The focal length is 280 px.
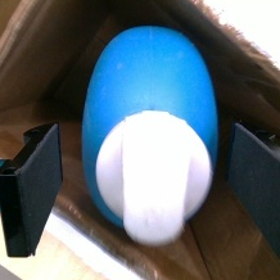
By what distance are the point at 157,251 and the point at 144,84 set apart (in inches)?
3.57

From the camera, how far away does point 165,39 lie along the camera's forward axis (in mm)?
109

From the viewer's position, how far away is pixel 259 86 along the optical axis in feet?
0.401

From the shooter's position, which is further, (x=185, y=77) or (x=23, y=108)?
(x=23, y=108)

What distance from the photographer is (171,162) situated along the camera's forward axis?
6.9 centimetres

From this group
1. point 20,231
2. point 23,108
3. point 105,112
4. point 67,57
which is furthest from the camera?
point 67,57

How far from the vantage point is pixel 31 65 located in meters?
0.141

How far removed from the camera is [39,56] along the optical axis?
5.58 inches

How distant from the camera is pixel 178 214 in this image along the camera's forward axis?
72 millimetres

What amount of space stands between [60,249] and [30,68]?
0.237 meters

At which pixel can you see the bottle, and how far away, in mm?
[150,149], 69 mm

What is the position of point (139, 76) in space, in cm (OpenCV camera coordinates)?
(0.0, -2.2, 9.7)

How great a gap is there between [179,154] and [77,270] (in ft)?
0.978

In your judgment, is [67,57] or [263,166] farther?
[67,57]

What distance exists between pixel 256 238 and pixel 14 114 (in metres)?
0.151

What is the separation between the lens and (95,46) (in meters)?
0.248

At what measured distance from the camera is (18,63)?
0.398 ft

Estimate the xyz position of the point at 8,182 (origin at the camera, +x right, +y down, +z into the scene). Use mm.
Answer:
(-32, 11, 66)
